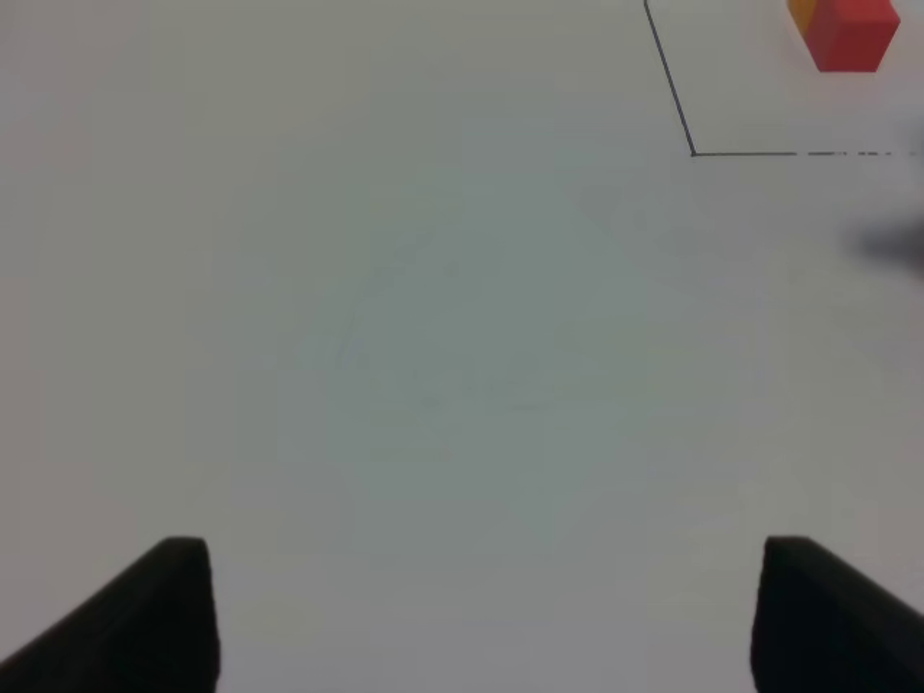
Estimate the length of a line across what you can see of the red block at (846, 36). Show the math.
Actual span: about 5.4 cm
Edges: (806, 36), (892, 36)
Apparent span = 892 - 806 = 86 px
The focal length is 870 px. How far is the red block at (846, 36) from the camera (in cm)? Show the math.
Depth = focal length * actual span / apparent span = 870 * 5.4 / 86 = 54.6 cm
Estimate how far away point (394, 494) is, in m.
0.379
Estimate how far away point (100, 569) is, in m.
0.352
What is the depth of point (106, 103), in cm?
52.4
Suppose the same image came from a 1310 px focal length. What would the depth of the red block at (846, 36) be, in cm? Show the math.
Depth = focal length * actual span / apparent span = 1310 * 5.4 / 86 = 82.3 cm
